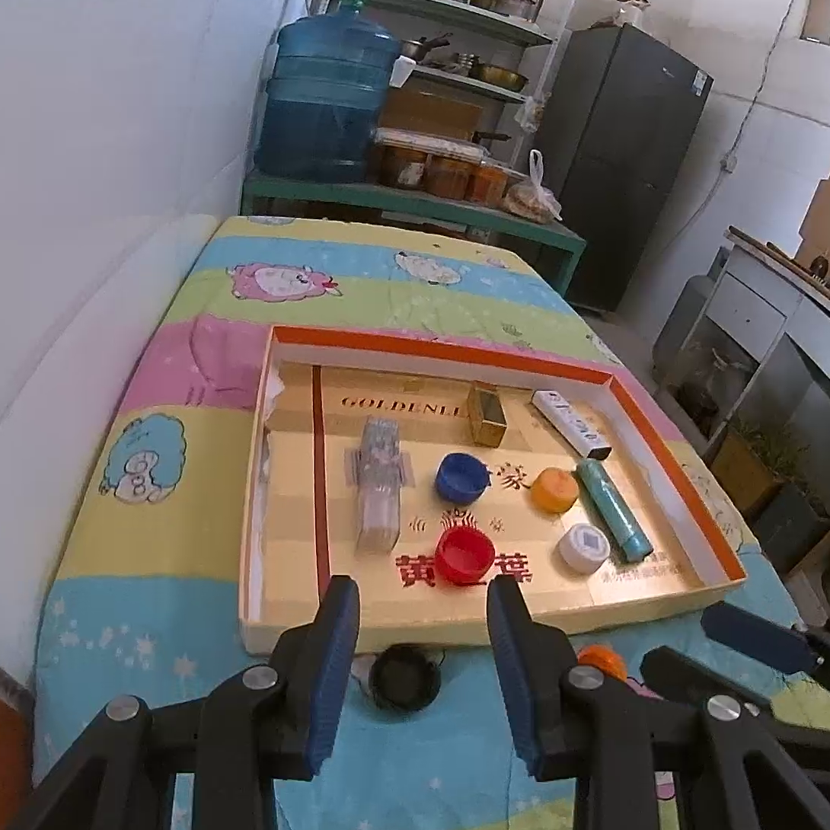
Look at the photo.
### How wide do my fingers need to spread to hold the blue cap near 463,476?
Just about 3.0 centimeters.

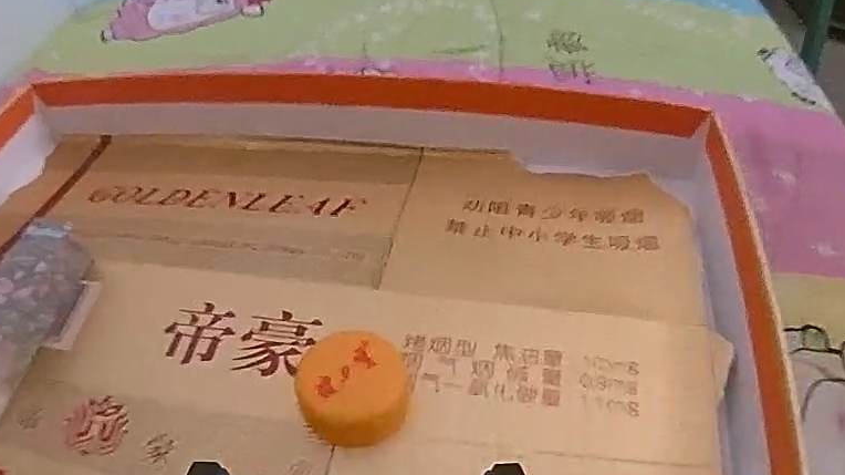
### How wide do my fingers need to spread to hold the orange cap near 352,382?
Just about 2.9 centimeters.

